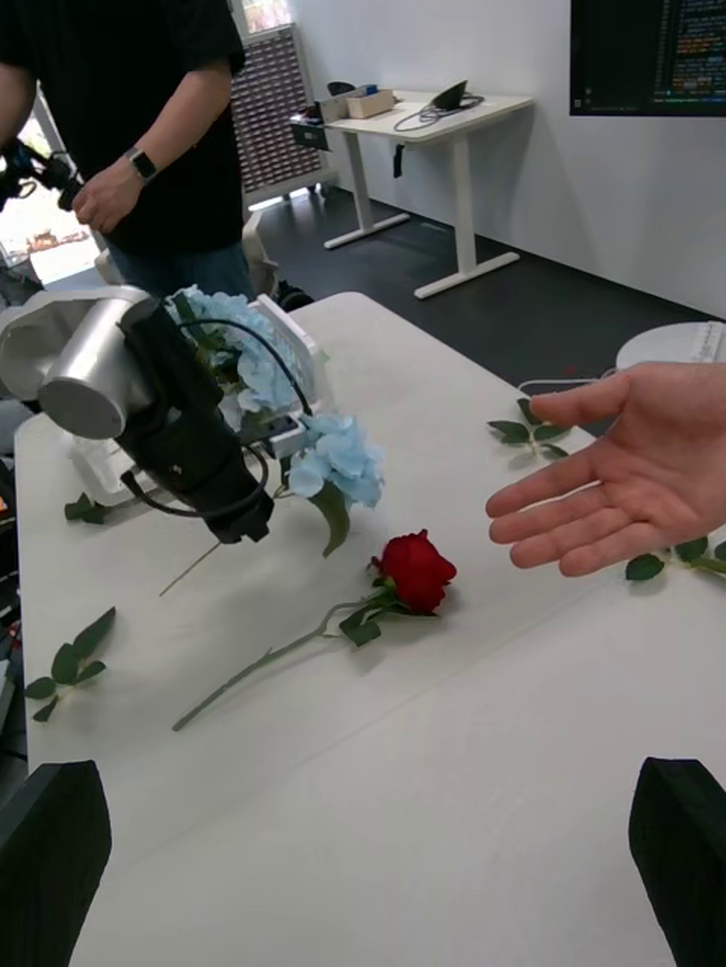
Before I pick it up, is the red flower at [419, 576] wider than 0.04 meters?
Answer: Yes.
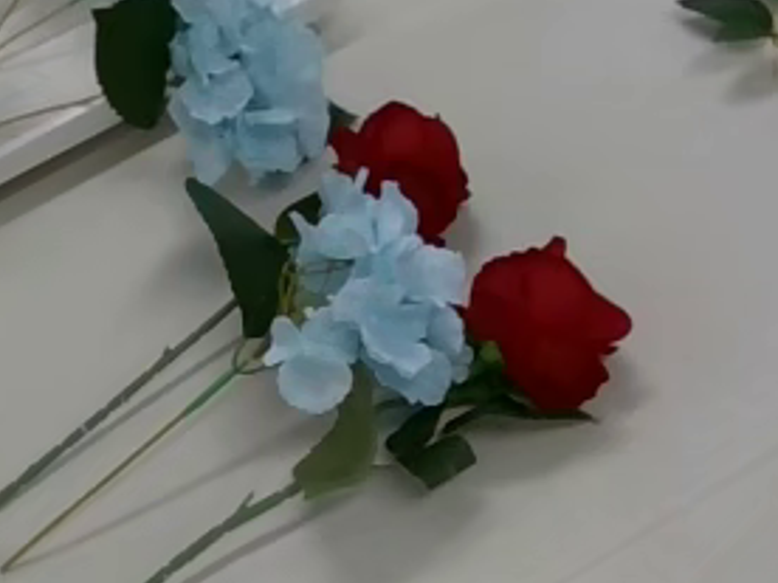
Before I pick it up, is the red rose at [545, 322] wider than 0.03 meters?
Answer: Yes.
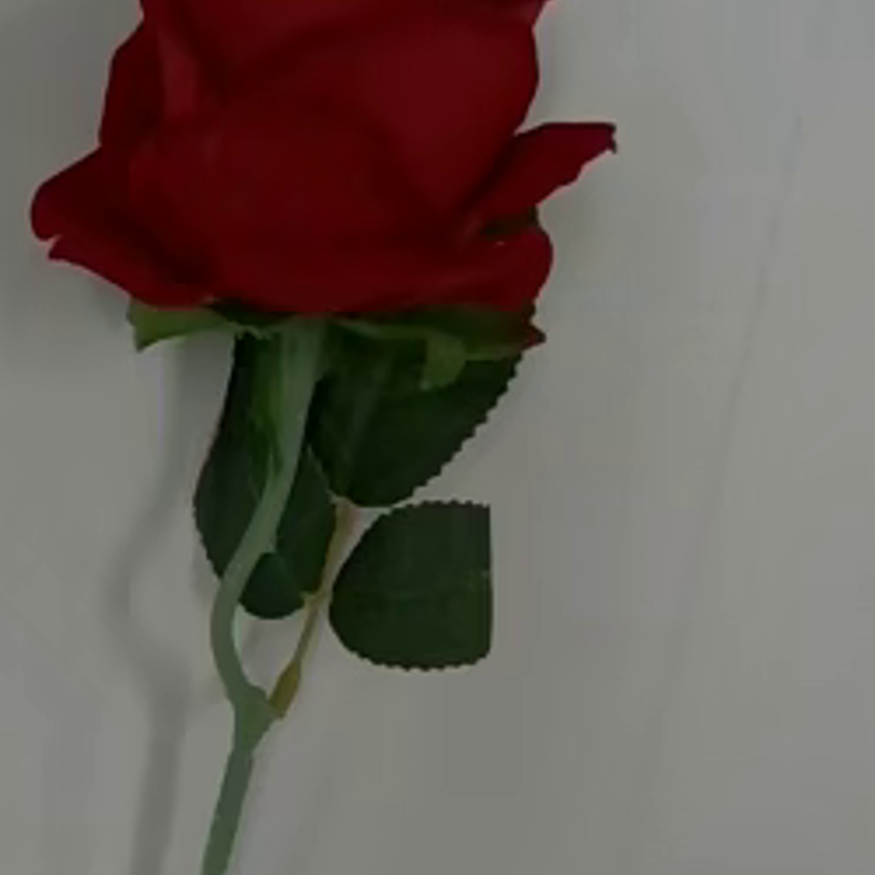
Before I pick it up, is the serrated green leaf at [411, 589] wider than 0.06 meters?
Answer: No.
